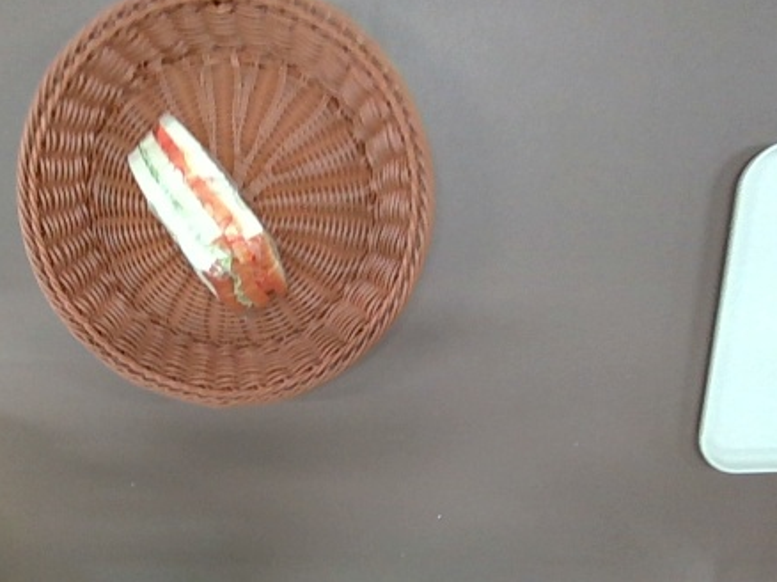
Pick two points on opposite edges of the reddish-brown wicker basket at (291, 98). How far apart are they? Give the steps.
True size ≈ 28.9 cm
Edges: (18, 190), (431, 190)
Size in pixels = 431 - 18 = 413 px
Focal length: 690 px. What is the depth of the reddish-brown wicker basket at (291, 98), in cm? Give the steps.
Distance = focal length * true size / size in pixels = 690 * 28.9 / 413 = 48.3 cm
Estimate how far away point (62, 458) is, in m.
0.607
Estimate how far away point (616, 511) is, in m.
0.604
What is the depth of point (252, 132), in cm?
50.7
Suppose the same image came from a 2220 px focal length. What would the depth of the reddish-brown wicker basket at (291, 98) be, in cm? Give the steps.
Distance = focal length * true size / size in pixels = 2220 * 28.9 / 413 = 155.3 cm
